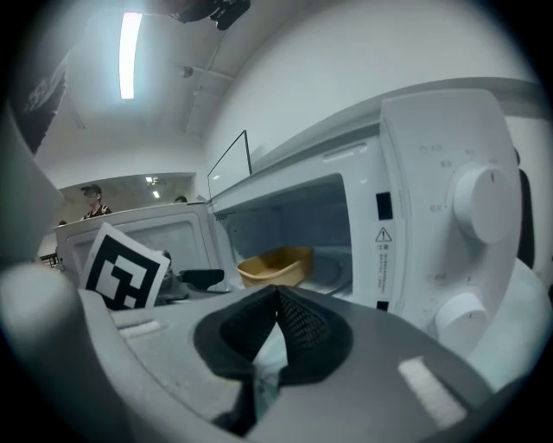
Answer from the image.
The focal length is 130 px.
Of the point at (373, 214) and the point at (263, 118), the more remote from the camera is the point at (263, 118).
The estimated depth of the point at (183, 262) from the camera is 24.8 centimeters.
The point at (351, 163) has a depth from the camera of 10.3 centimeters.
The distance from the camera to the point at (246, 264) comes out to 29.0 centimeters.
